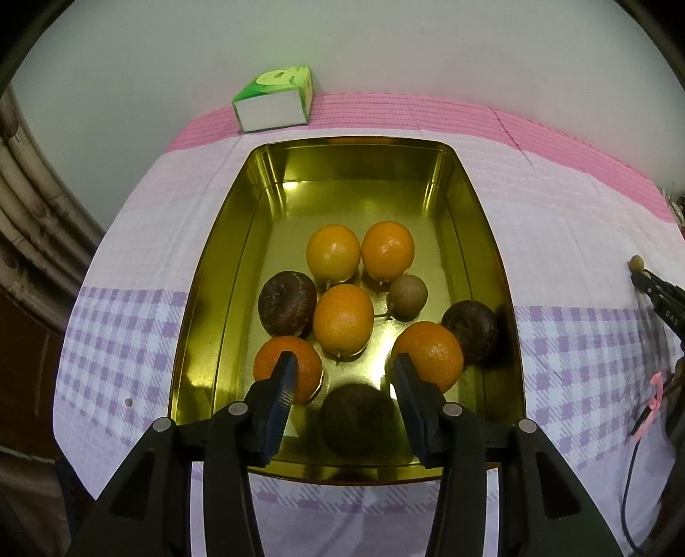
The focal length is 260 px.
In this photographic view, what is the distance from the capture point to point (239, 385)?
15.1 cm

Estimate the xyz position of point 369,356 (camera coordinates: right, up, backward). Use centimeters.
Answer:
(1.6, -4.1, -15.8)

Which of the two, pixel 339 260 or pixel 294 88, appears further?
pixel 294 88

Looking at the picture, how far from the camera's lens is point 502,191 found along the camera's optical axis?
227 mm

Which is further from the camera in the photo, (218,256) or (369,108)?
(369,108)

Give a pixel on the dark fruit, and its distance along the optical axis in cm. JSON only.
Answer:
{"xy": [358, 418], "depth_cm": 13.9}

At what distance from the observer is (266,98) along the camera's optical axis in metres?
0.262

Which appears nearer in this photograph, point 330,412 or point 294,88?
point 330,412

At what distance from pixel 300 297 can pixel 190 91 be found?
1.640 feet

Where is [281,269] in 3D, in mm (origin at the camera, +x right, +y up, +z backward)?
(-46, 15, -191)

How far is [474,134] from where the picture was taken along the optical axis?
11.13 inches

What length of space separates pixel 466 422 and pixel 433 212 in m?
0.185

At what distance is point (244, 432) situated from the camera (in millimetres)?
65

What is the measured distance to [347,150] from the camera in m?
0.205

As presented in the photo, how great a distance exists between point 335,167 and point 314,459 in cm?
22.9

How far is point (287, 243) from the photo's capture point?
0.202 m

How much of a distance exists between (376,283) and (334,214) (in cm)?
7.4

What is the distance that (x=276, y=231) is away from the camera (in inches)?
8.20
